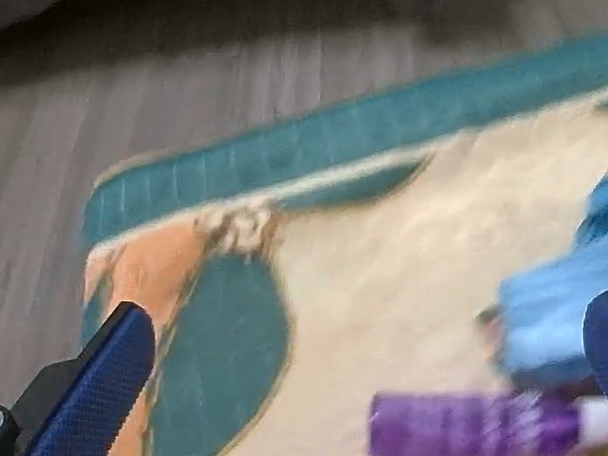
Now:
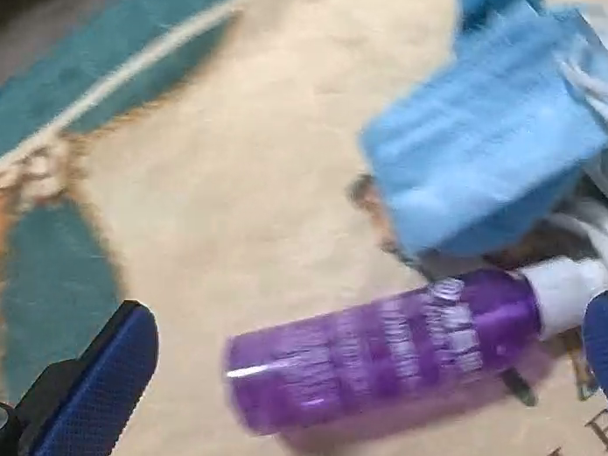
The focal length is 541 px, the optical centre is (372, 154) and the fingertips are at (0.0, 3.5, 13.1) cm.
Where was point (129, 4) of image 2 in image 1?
[342, 121]
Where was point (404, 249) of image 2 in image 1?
[506, 367]
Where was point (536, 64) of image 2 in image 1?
out of view
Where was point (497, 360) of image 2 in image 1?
[545, 454]
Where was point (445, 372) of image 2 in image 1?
[511, 453]
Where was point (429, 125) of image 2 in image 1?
[545, 291]
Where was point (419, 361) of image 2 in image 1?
[497, 441]
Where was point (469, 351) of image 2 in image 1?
[530, 442]
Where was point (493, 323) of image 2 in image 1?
[551, 429]
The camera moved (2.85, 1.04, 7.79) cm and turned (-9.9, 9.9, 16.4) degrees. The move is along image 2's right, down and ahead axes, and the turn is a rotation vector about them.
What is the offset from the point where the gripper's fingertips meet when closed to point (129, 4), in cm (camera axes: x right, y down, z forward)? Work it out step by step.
Same point in image 1: (342, 121)
Lens distortion: too large to triangulate
Estimated depth: about 23.0 cm
Right of the camera: about -11.5 cm
Down from the camera: about -7.0 cm
From the fingertips = (right, down, depth) - fingertips = (-11.5, -7.0, 23.0) - (0.0, 3.5, 13.1) = (-11.5, -10.5, 9.9) cm
Between the fingers? no
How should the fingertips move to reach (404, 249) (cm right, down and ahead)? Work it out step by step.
Same point in image 1: (506, 367)
Lens distortion: too large to triangulate
Estimated depth: about 16.6 cm
Right of the camera = (x - centre x) * depth / focal length = (404 - 372) * 16.6 / 541 = 1.0 cm
Down from the camera = (y - centre y) * depth / focal length = (249 - 154) * 16.6 / 541 = 2.9 cm
From the fingertips = (right, down, depth) - fingertips = (1.0, 2.9, 16.6) - (0.0, 3.5, 13.1) = (1.0, -0.6, 3.5) cm
Between the fingers? no
